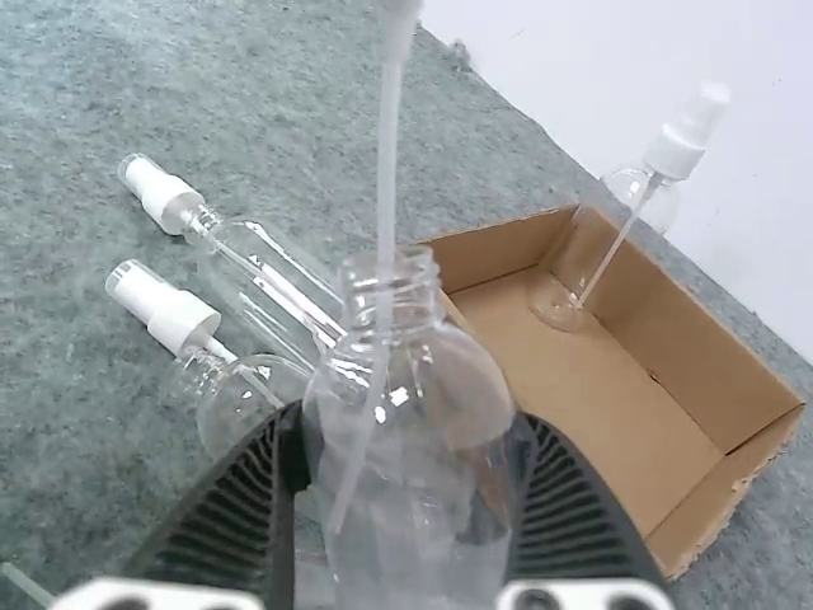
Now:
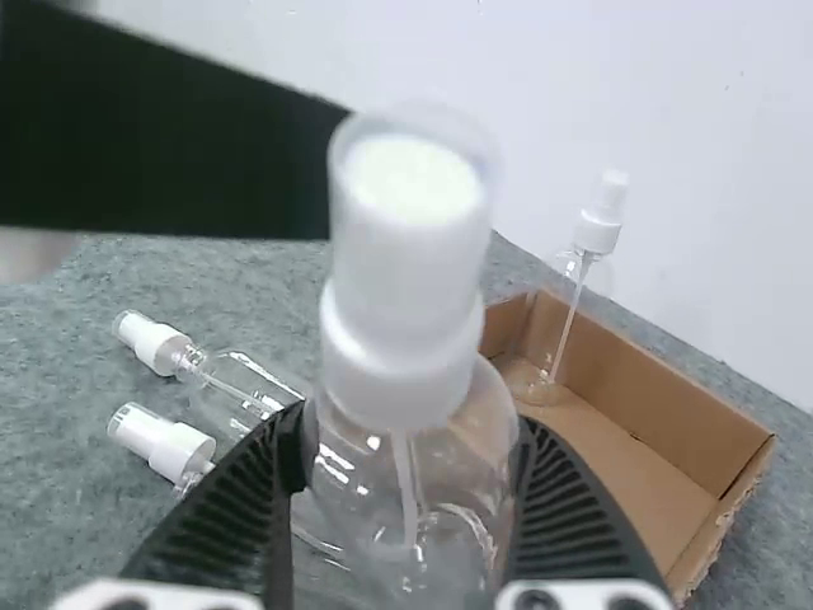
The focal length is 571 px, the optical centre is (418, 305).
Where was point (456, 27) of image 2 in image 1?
out of view
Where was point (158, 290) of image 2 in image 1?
[171, 135]
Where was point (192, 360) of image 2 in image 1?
[204, 222]
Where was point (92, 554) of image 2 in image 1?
[79, 416]
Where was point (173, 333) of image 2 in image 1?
[185, 189]
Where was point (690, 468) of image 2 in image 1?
[705, 419]
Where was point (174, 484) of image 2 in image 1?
[175, 356]
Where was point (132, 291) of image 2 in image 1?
[143, 132]
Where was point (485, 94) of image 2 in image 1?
out of view
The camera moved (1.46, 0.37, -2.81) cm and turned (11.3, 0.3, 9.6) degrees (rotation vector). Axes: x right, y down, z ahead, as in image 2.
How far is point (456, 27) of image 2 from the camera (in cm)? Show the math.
In image 1: out of view, so can't triangulate
Depth ~ 53.7 cm
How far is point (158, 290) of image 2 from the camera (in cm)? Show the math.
In image 1: (171, 135)
Lens distortion: small
Corrected for the turn = (171, 135) rotated by (-11.3, -0.3, -9.6) degrees = (160, 293)
Shift in y = 293 - 290 = 3 px, too small to triangulate
Depth ~ 37.9 cm
